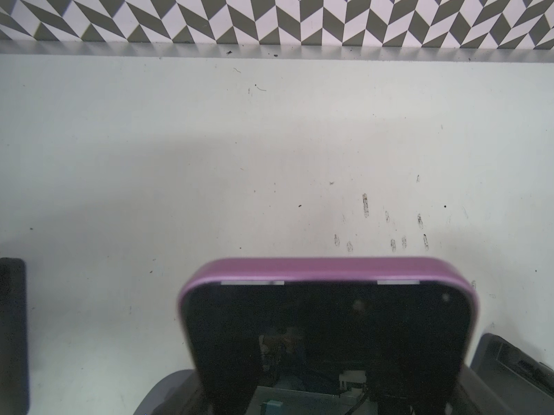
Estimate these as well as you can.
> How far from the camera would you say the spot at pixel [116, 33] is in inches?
Approximately 11.7 inches
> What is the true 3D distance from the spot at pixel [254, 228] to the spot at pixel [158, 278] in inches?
Approximately 3.4 inches
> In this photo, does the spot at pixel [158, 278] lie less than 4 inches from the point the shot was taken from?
No
